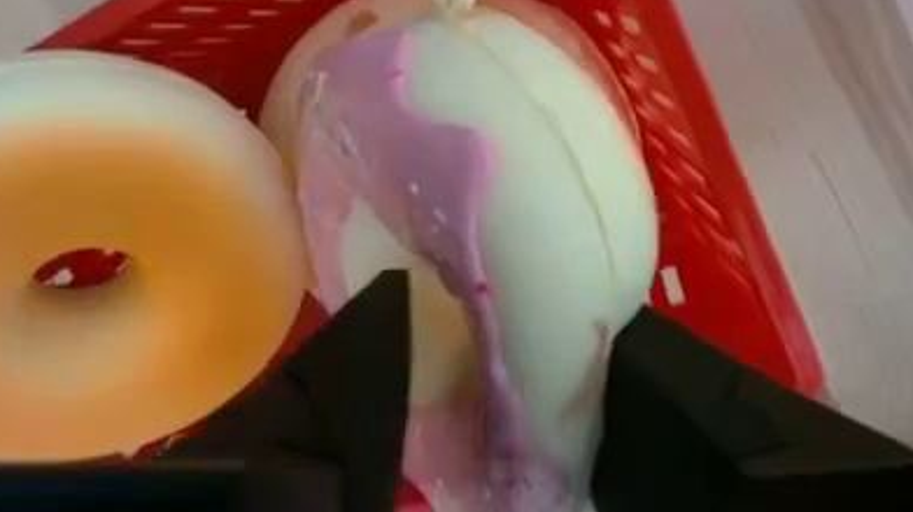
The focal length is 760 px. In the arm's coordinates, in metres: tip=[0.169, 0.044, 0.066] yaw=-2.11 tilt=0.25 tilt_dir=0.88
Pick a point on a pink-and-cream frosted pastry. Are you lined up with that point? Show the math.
Pink-and-cream frosted pastry: at (478, 210)
Going straight down, the gripper lands at: (500, 307)
Error right in the image ≈ 0.000 m
Error up in the image ≈ 0.022 m
Image right, in the arm's axes = (cos(yaw), sin(yaw)) = (cos(-2.11), sin(-2.11)) = (-0.513, -0.858)
Image up, in the arm's axes = (-sin(yaw), cos(yaw)) = (0.858, -0.513)
Move = error right × image right + error up × image up = 0.000 × (-0.513, -0.858) + 0.022 × (0.858, -0.513) = (0.019, -0.011) m
Goal = tip + move = (0.169, 0.044) + (0.019, -0.011) = (0.188, 0.033) m
Length of the move = √(0.019² + (-0.011)²) = 0.022 m
Lined up (within 0.02 m)? 0.022 ≥ 0.02, so no
